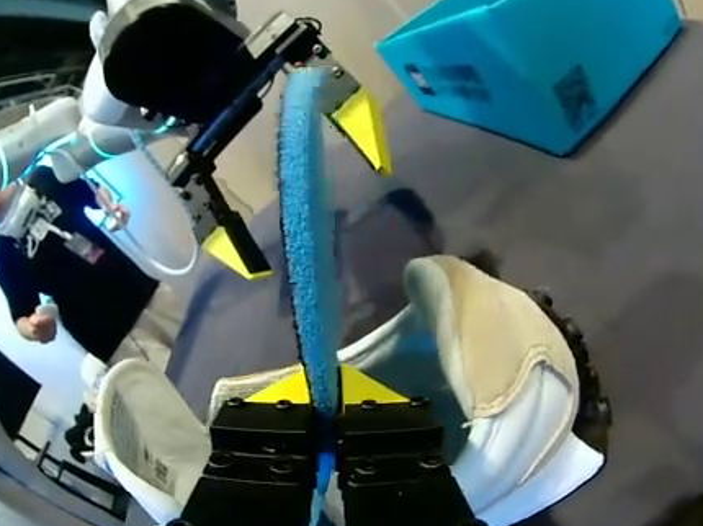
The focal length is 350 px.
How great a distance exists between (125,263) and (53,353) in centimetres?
184.2

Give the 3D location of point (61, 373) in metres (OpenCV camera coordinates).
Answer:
(-2.186, 0.904, 1.837)

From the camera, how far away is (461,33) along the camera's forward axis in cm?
23.6

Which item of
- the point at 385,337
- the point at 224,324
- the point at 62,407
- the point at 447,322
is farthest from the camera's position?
the point at 62,407

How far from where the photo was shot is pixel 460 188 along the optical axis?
0.33m

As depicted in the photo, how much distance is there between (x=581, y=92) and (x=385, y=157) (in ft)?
0.70

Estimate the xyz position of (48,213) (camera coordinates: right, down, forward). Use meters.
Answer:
(-0.987, -0.144, 0.792)

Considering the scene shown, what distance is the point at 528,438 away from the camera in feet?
0.27

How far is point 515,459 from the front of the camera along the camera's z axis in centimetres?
8.2

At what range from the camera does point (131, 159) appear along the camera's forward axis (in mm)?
1575

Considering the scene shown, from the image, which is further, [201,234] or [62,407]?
[62,407]

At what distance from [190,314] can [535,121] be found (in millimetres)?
697

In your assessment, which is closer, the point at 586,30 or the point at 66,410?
the point at 586,30

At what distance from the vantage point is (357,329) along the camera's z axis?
0.30 m

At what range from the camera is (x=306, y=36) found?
0.15 m

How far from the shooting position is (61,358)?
185.1 cm

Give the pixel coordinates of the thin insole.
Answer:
[306,232]

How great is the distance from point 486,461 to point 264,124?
1649mm
